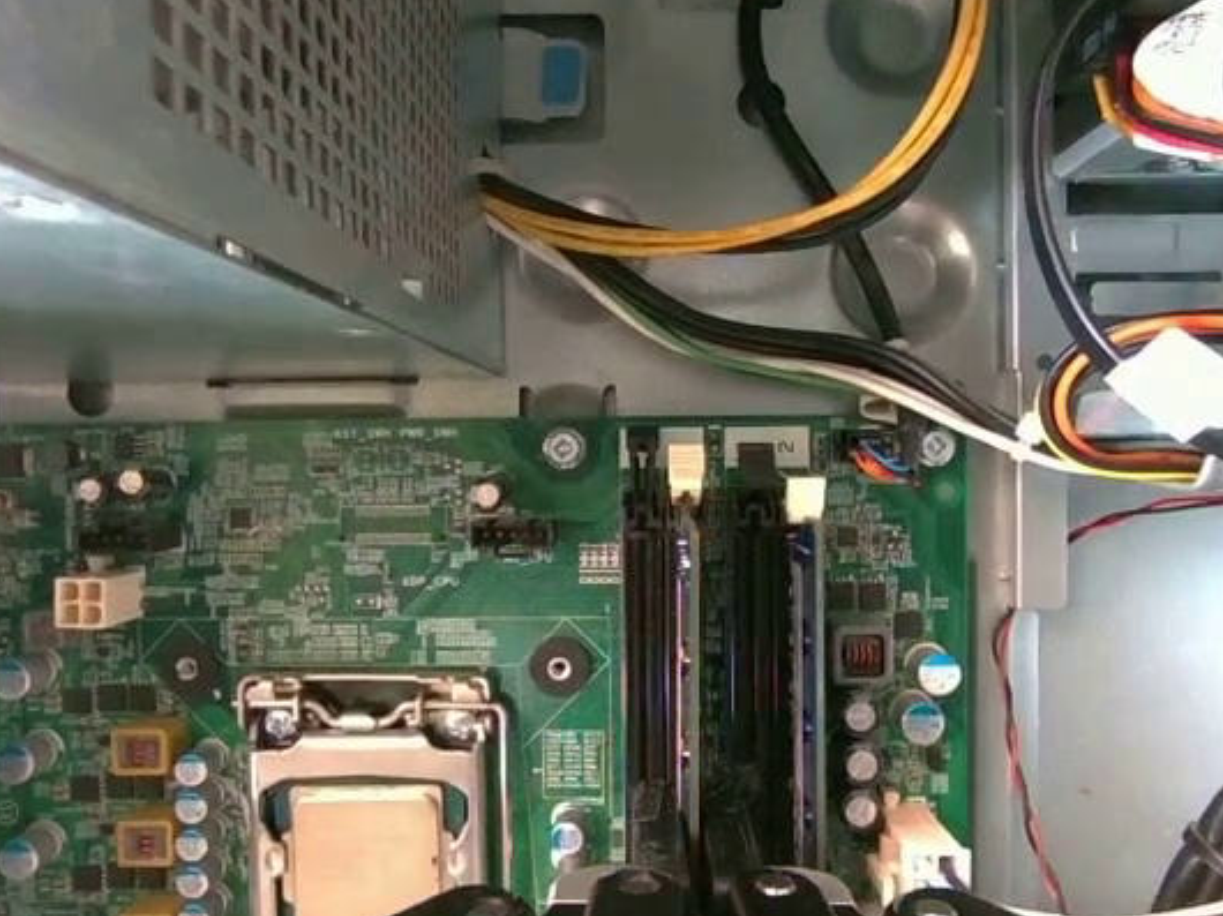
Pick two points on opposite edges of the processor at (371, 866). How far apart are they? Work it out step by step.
Physical span ~ 3.0 cm
Edges: (287, 866), (441, 866)
Apparent span = 441 - 287 = 154 px
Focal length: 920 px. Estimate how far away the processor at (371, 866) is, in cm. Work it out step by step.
Distance from the camera = focal length * physical span / apparent span = 920 * 3.0 / 154 = 17.9 cm
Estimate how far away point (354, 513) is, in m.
0.182
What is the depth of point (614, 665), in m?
0.179
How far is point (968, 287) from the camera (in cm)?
18.9
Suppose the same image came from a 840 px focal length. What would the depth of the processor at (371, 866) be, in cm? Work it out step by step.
Distance from the camera = focal length * physical span / apparent span = 840 * 3.0 / 154 = 16.4 cm
